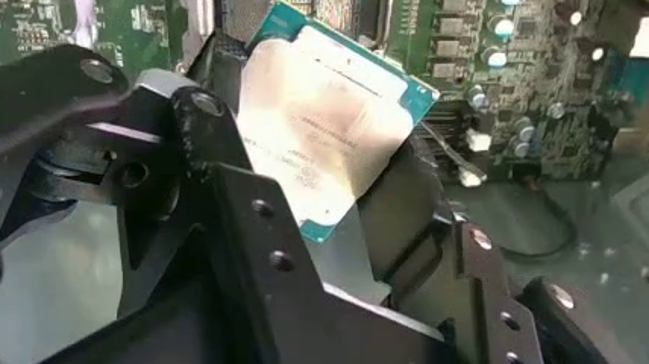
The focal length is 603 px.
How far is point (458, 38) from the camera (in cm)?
26.9
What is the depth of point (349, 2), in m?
0.26
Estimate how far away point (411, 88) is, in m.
0.14
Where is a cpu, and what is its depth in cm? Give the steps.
Location: (320, 122)
Edges: (242, 66), (381, 170)
Size in pixels = √((381 − 242)² + (170 − 66)²) = 174 px
Real size ≈ 4.4 cm
Distance from the camera = focal length × real size / size in pixels = 603 × 4.4 / 174 = 15.2 cm
